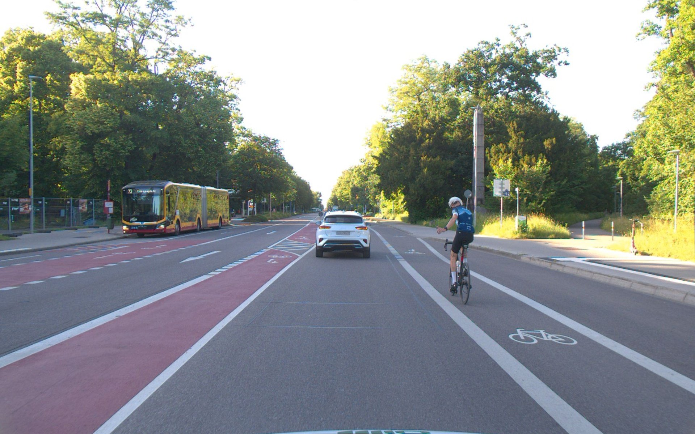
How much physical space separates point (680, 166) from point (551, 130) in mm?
29273

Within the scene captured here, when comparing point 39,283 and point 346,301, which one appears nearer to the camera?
point 346,301

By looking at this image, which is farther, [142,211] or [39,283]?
[142,211]

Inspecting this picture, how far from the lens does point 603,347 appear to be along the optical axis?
6841 millimetres

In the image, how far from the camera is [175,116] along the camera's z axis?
54349 millimetres

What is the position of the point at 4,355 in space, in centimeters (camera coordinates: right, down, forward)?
(-363, 141, 609)

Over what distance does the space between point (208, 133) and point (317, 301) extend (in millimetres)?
50260

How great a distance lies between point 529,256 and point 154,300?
47.7ft

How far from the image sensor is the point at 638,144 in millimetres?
50727

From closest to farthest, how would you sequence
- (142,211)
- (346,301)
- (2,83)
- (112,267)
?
(346,301) < (112,267) < (142,211) < (2,83)

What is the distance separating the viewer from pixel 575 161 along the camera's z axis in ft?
196

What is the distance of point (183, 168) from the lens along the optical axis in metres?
55.5

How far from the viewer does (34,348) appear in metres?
6.39

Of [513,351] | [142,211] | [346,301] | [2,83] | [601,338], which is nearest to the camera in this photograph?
[513,351]

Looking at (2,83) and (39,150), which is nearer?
(39,150)

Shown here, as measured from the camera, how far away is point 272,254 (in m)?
20.8

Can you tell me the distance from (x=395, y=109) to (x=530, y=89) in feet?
57.2

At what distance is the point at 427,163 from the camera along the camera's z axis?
60175mm

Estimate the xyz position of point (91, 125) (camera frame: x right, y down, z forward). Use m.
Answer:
(-21.14, -6.78, 47.10)

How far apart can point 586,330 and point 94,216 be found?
40.0 metres

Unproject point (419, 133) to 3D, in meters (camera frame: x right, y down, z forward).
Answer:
(7.21, -8.30, 63.29)

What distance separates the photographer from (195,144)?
5307cm

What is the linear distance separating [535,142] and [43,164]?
163ft
